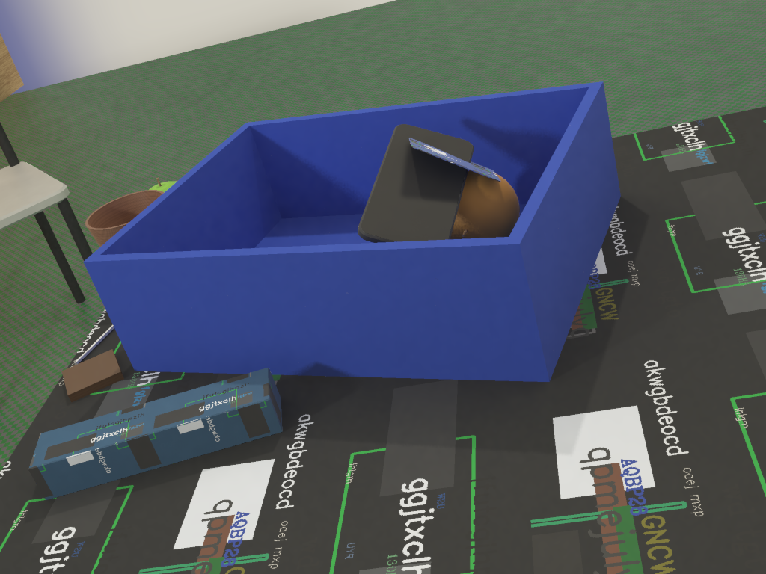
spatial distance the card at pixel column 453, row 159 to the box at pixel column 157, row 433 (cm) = 35
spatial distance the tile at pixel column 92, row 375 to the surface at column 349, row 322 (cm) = 28
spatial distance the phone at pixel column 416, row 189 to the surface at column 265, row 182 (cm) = 29
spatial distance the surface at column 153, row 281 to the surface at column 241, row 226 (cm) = 23
